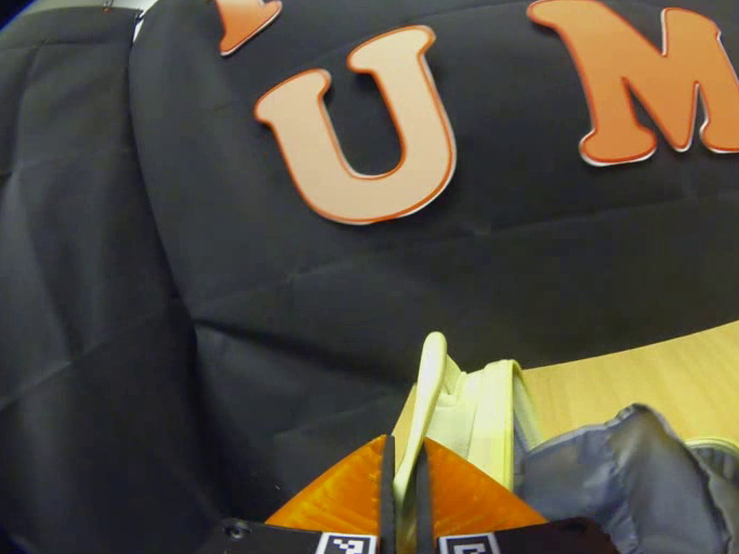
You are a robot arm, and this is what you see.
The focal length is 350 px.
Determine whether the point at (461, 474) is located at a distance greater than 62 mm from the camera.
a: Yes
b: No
a
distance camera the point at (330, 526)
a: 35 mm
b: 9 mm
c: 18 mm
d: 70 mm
d
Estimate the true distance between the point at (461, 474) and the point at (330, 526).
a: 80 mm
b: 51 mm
b
